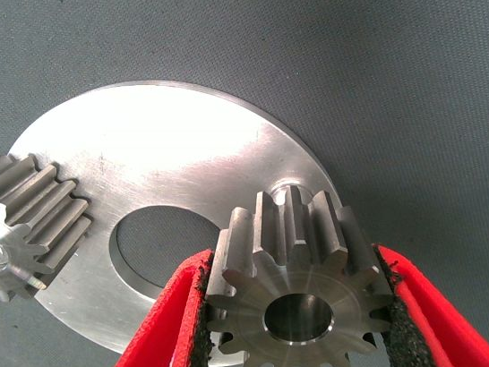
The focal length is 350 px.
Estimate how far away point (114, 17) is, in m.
0.103
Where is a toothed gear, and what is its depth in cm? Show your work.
Location: (298, 284)
Opposite edges: (210, 280), (388, 285)
Size in the image = √((388 − 210)² + (285 − 280)²) = 178 px
Physical size ≈ 4.0 cm
Distance from the camera = focal length × physical size / size in the image = 350 × 4.0 / 178 = 7.9 cm
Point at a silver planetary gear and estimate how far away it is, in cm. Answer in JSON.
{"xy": [30, 224], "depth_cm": 9.8}
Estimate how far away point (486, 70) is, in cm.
10.4
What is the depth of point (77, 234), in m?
0.118
